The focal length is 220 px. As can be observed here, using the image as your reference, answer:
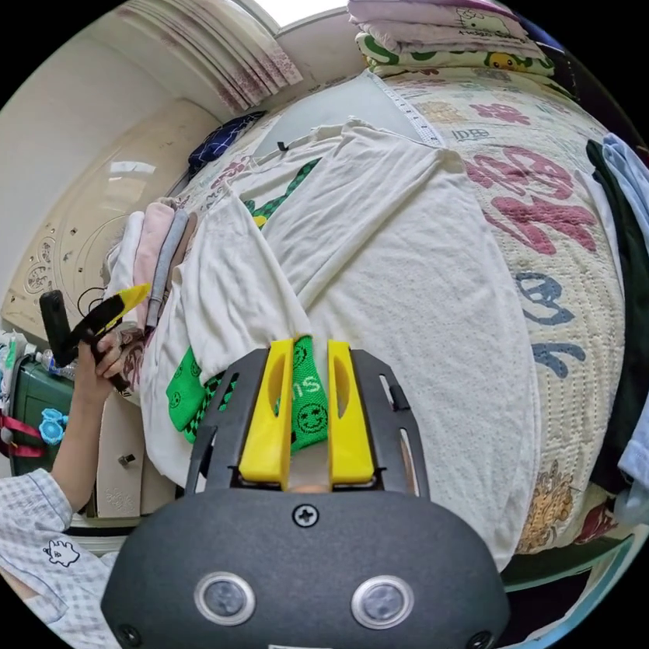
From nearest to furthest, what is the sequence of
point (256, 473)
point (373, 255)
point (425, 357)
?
point (256, 473), point (425, 357), point (373, 255)

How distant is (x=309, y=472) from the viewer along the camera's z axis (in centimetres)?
17.9

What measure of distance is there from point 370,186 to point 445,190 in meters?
0.113

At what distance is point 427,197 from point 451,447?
29.3 cm

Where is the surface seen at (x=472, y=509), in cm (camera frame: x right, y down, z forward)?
(12.6, 14.4, 11.5)

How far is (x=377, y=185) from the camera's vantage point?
0.300 metres

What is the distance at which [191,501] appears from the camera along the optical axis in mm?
38

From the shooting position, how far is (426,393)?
173 mm

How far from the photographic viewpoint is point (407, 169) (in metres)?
0.294

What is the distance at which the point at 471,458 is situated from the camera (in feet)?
0.443

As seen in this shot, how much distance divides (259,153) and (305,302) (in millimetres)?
805

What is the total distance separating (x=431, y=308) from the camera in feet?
0.659

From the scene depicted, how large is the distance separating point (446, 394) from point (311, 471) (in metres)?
0.142

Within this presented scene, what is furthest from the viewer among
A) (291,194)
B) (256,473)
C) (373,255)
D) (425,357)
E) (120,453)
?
(120,453)

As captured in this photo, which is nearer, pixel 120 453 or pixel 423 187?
pixel 423 187

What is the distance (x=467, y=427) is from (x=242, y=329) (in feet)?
0.847

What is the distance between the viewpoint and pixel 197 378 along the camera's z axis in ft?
0.920

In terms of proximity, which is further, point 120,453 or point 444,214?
point 120,453

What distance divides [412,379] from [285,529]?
0.171 metres

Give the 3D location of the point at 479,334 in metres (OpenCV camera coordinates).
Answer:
(0.140, 0.006, 0.172)

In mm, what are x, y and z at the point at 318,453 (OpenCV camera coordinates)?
(-4, 123, 187)

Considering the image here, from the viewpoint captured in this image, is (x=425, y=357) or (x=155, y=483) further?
(x=155, y=483)

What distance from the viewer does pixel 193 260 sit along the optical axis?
0.432m
